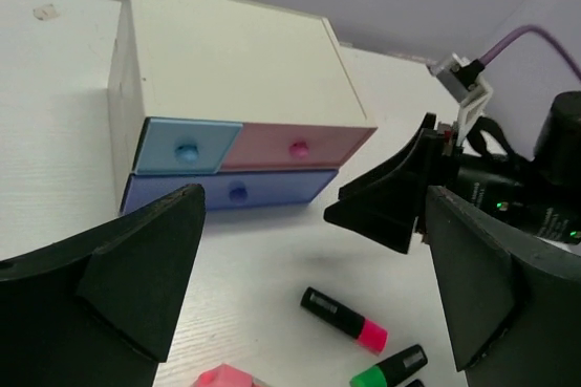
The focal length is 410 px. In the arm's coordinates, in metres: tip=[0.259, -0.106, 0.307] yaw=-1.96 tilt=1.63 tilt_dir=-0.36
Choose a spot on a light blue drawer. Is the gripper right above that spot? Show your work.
Light blue drawer: pixel (175, 147)
Going straight down, the gripper lands at: (147, 380)
Error right in the picture ≈ -0.045 m (measured parallel to the ground, though from here the point appears right of the landing spot)
Error up in the picture ≈ 0.144 m
Picture right, in the arm's axes = (cos(yaw), sin(yaw)) = (cos(-1.96), sin(-1.96)) = (-0.379, -0.925)
Picture up, in the arm's axes = (-sin(yaw), cos(yaw)) = (0.925, -0.379)
Move = error right * picture right + error up * picture up = -0.045 * (-0.379, -0.925) + 0.144 * (0.925, -0.379) = (0.150, -0.013) m
New position = tip + move = (0.259, -0.106) + (0.150, -0.013) = (0.409, -0.119) m
Length of the move = sqrt(0.150^2 + (-0.013)^2) = 0.151 m
Lined up (within 0.02 m)? 0.151 >= 0.02, so no
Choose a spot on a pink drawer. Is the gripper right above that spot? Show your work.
Pink drawer: pixel (266, 147)
Going straight down, the gripper lands at: (147, 380)
Error right in the picture ≈ 0.034 m
Error up in the picture ≈ 0.180 m
Picture right, in the arm's axes = (cos(yaw), sin(yaw)) = (cos(-1.96), sin(-1.96)) = (-0.379, -0.925)
Picture up, in the arm's axes = (-sin(yaw), cos(yaw)) = (0.925, -0.379)
Move = error right * picture right + error up * picture up = 0.034 * (-0.379, -0.925) + 0.180 * (0.925, -0.379) = (0.154, -0.100) m
New position = tip + move = (0.259, -0.106) + (0.154, -0.100) = (0.413, -0.206) m
Length of the move = sqrt(0.154^2 + (-0.100)^2) = 0.184 m
Lined up (within 0.02 m)? 0.184 >= 0.02, so no
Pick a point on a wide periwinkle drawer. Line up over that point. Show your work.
Wide periwinkle drawer: pixel (229, 191)
Going straight down, the gripper lands at: (147, 380)
Error right in the picture ≈ 0.024 m
Error up in the picture ≈ 0.175 m
Picture right, in the arm's axes = (cos(yaw), sin(yaw)) = (cos(-1.96), sin(-1.96)) = (-0.379, -0.925)
Picture up, in the arm's axes = (-sin(yaw), cos(yaw)) = (0.925, -0.379)
Move = error right * picture right + error up * picture up = 0.024 * (-0.379, -0.925) + 0.175 * (0.925, -0.379) = (0.153, -0.089) m
New position = tip + move = (0.259, -0.106) + (0.153, -0.089) = (0.412, -0.195) m
Length of the move = sqrt(0.153^2 + (-0.089)^2) = 0.177 m
Lined up before moving (within 0.02 m)? 0.177 >= 0.02, so no
